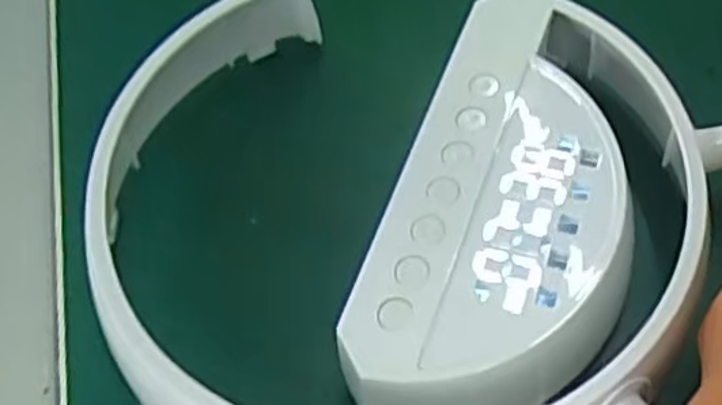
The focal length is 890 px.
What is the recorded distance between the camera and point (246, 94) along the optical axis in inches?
10.94

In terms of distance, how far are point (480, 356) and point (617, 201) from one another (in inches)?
2.01

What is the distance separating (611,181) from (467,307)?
0.048 meters

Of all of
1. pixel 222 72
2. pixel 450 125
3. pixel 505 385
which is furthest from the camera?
pixel 222 72

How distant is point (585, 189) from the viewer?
0.215 meters

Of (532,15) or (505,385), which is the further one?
(532,15)

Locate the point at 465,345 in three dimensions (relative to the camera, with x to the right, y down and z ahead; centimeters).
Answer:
(2.3, 3.2, 19.6)

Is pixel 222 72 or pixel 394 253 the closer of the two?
pixel 394 253

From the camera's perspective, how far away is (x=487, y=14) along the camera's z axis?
0.245m

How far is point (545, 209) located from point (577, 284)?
0.021 meters

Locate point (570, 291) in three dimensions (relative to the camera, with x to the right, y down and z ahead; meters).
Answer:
(0.048, 0.020, 0.199)

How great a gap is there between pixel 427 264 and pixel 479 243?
0.044 feet

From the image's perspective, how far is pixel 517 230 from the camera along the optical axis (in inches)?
8.27

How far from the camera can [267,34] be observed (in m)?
0.280

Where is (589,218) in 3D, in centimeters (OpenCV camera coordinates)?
(5.5, 0.4, 20.8)

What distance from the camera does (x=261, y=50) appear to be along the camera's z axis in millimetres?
286

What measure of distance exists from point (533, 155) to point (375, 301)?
5.5cm

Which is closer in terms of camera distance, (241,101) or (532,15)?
(532,15)

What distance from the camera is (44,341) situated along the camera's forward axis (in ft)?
0.781

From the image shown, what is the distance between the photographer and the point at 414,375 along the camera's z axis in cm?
19.4

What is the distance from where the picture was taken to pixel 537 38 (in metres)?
0.242

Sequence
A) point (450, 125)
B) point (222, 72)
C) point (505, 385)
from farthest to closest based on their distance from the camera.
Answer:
point (222, 72)
point (450, 125)
point (505, 385)

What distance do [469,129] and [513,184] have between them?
20 millimetres
